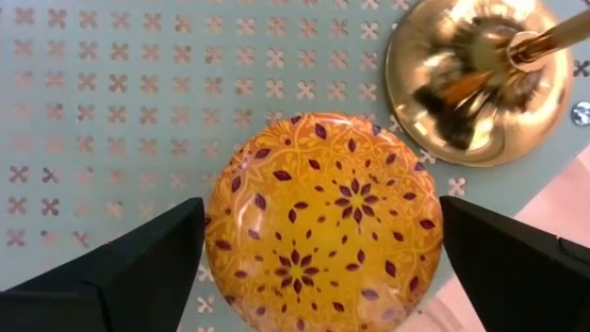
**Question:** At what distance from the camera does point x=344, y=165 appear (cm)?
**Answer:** I'd say 9.1 centimeters.

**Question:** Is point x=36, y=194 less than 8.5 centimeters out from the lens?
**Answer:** No.

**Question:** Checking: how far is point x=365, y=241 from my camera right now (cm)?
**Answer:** Somewhere near 8.8 centimeters.

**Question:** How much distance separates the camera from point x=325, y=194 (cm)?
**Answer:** Estimated at 8.9 centimeters.

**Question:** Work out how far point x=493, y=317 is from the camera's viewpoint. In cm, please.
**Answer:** Its depth is about 8.4 centimeters.

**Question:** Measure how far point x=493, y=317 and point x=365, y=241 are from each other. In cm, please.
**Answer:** roughly 3.5 centimeters

